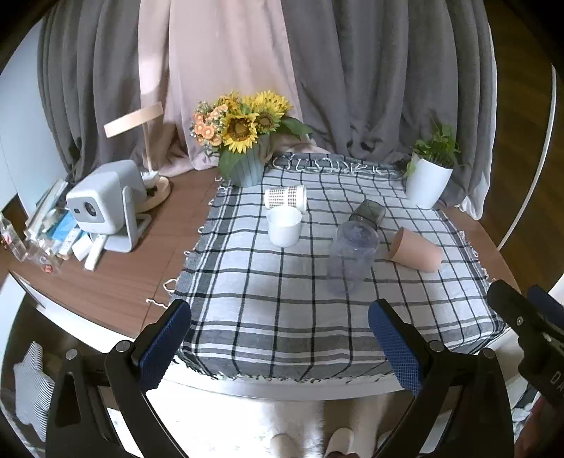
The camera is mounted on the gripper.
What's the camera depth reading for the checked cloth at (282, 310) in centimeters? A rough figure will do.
34 cm
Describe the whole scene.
A table by some curtains is partly covered with a checked cloth, and several cups stand or lie on it. Sunflowers in a vase and a potted green plant are at the back, with a white device and other clutter on the left. Black gripper fingers reach in from the bottom, and someone's feet can be seen below the table.
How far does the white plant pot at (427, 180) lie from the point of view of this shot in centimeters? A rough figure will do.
50 cm
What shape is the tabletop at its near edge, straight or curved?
The near edge of the tabletop is curved.
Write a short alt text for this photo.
Black gripper fingers in front of a table with scattered cups, a bunch of flowers and a potted plant.
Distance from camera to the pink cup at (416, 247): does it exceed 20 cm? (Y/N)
Y
